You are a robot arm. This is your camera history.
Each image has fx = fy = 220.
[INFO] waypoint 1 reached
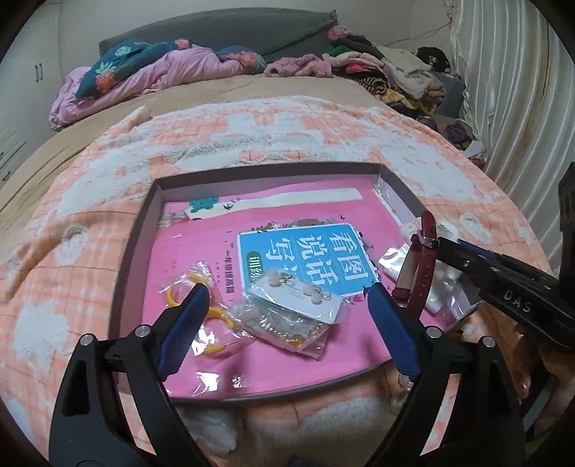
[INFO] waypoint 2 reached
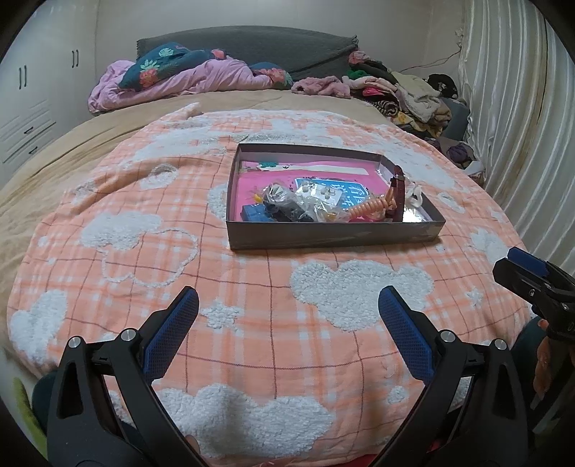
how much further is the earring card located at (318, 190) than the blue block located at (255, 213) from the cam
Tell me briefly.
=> 3.0 in behind.
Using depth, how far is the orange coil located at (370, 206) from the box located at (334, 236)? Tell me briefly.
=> Around 3.1 in, point to point.
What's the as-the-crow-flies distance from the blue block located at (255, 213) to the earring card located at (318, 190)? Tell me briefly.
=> Approximately 4.7 in.
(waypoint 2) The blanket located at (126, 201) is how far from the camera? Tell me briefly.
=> Its depth is about 11.5 in.
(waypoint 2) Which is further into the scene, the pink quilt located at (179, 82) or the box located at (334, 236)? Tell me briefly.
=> The pink quilt lies farther out.
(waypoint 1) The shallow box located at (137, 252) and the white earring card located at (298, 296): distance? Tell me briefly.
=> 5.9 in or so.
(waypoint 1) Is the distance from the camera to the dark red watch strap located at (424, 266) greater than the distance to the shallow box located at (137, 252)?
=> Nope
